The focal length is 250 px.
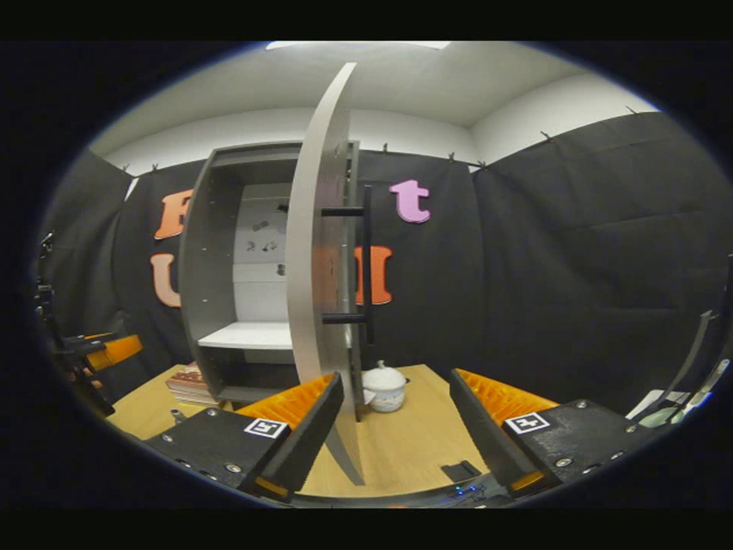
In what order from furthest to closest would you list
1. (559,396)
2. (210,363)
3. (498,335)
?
(498,335) → (559,396) → (210,363)

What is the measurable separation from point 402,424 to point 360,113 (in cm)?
262.6

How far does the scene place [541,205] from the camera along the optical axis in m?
0.829

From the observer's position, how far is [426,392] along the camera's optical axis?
0.777 metres

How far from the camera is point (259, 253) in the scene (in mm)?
778

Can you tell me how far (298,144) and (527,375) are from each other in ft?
4.345

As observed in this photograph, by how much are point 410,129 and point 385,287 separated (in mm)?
1948

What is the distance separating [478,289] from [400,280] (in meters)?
0.422

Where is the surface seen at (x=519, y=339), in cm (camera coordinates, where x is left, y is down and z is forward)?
(-69.8, 33.7, 91.8)

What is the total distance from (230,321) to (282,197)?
0.515 m

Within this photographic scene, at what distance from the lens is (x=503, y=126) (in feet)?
5.036

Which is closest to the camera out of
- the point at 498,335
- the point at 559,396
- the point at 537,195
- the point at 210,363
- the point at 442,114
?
the point at 210,363

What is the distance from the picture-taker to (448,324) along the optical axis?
1.126m

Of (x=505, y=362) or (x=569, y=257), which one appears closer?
(x=569, y=257)

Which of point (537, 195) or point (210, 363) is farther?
point (537, 195)

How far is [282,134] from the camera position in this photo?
1.486m

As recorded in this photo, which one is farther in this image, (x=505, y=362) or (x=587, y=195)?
(x=505, y=362)

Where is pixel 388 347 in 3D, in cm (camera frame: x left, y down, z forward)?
(-9.8, 38.9, 109.1)

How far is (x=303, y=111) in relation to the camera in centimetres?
153.0

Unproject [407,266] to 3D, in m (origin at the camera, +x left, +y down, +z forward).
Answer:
(-0.191, -0.043, 1.128)

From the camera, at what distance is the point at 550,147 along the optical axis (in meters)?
0.733

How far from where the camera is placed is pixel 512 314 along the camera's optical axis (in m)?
0.976

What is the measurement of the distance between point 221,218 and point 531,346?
4.277 feet
